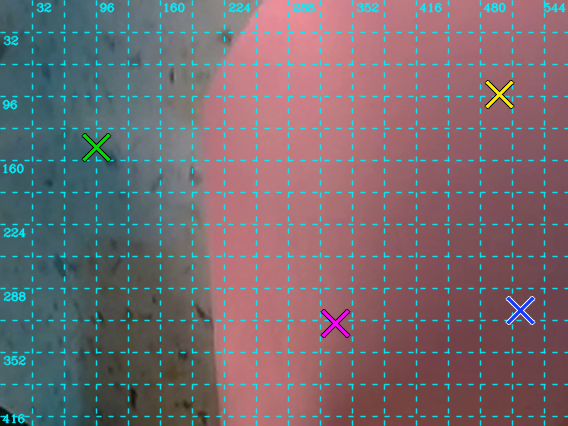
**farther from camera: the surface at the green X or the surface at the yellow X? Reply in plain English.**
The surface at the green X.

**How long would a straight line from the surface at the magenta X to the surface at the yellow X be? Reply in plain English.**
Around 35 mm.

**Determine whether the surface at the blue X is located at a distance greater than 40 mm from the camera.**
Yes.

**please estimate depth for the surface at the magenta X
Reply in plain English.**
That's 108 mm.

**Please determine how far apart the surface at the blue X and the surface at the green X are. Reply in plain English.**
Straight line: 81 mm.

